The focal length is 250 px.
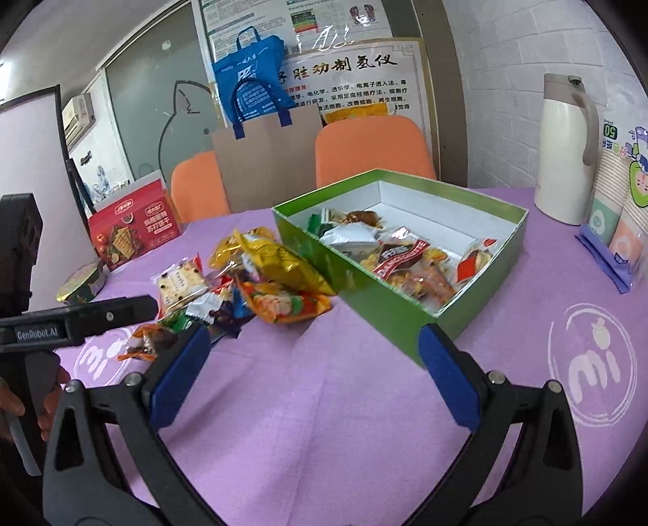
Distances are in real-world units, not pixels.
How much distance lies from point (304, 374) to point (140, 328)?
0.605 ft

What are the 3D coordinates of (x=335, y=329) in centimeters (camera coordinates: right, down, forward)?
(2.2, 7.3, 23.3)

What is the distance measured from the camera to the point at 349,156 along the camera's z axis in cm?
69.3

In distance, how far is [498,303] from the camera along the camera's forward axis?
7.88 inches

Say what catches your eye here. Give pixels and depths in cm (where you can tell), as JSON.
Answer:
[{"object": "yellow packet", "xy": [280, 263], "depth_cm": 23.3}, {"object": "open green box", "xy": [389, 312], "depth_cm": 18.3}, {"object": "white thermos", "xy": [567, 150]}, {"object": "red cracker box", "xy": [134, 239], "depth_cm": 48.9}, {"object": "round tin", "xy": [83, 283]}]

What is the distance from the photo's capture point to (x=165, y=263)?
44.3 centimetres

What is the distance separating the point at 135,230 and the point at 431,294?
60.7cm

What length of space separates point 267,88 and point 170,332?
34.93 inches

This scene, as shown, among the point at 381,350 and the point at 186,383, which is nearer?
the point at 186,383

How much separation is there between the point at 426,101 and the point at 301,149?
0.579 meters

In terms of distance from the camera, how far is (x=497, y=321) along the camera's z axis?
0.184m

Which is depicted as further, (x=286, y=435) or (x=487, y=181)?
(x=487, y=181)

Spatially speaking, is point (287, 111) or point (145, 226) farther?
point (287, 111)

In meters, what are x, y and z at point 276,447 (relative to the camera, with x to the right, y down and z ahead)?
(-0.027, 0.144, 0.144)

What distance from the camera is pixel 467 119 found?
775 millimetres

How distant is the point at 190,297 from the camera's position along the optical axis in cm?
25.0

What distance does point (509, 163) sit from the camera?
0.541 m

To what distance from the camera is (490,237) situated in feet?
0.880
